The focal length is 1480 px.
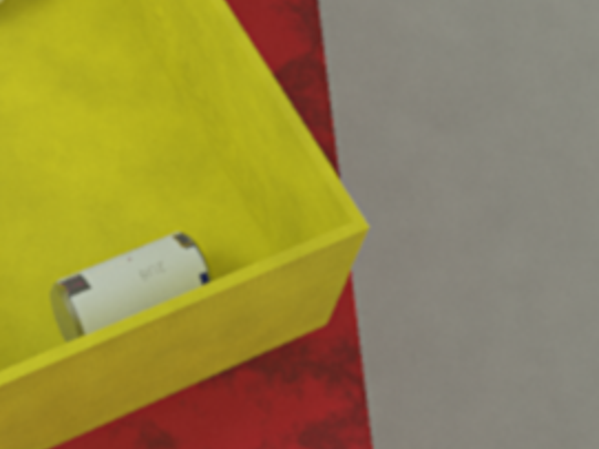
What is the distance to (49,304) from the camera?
1.233 meters

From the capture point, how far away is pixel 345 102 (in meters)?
2.372

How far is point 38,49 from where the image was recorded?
1356 millimetres

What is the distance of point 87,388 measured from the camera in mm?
1107

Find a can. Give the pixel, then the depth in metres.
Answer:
(129, 284), 1.183 metres

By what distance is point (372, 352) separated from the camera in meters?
2.164

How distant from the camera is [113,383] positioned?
1.129 metres

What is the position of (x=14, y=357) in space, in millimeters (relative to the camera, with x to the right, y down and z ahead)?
(-233, 109, 1205)

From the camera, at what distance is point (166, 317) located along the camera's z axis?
1.069 meters

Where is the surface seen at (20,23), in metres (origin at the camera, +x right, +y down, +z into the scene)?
(-0.260, -0.188, 1.367)

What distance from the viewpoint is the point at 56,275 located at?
124.7 centimetres
